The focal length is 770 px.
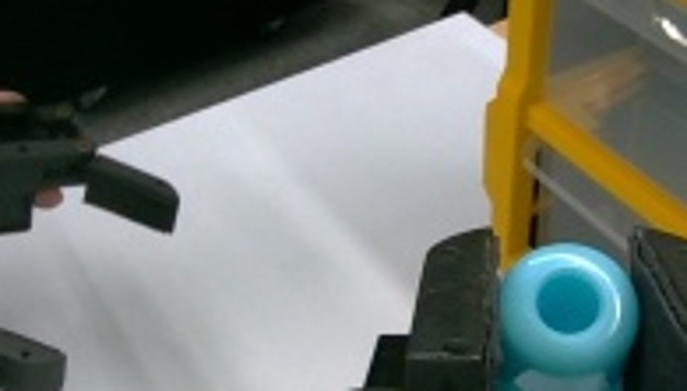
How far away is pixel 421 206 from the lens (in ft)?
1.54

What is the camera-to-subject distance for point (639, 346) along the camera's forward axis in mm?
89

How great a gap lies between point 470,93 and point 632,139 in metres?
0.27

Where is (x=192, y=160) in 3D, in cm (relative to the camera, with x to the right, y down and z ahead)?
(-9.3, -2.2, 52.4)

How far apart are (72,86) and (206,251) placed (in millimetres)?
1250

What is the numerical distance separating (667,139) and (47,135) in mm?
257

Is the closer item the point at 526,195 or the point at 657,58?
the point at 657,58

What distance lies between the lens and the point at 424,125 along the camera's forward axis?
530 mm

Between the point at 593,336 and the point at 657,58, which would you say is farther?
the point at 657,58

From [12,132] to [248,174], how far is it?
0.577ft

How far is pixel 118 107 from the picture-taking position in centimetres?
170.6

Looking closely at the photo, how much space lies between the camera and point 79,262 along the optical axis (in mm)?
465

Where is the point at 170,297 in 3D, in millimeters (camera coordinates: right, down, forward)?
(-90, 56, 438)

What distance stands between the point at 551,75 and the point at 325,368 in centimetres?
18.3

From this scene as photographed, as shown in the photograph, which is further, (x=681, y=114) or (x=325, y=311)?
(x=325, y=311)

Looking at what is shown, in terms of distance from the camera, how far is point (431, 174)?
492mm

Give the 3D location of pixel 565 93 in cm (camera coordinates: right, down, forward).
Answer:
(9.5, -4.4, 32.0)

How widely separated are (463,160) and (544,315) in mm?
411

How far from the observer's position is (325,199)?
485 millimetres

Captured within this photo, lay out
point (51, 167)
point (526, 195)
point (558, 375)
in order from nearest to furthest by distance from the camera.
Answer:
point (558, 375) → point (51, 167) → point (526, 195)

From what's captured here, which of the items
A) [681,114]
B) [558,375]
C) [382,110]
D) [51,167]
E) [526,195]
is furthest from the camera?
[382,110]

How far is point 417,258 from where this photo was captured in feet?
1.44

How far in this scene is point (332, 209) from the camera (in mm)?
477
